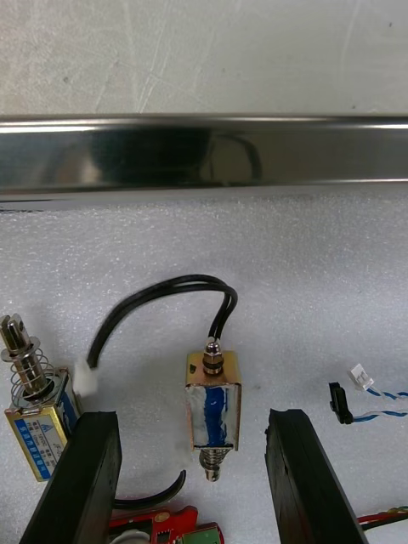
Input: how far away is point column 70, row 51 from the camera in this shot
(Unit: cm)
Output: Around 7.3 centimetres.
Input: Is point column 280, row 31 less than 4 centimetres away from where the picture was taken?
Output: No.
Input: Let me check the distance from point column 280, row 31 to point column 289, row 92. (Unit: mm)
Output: Around 13 millimetres.
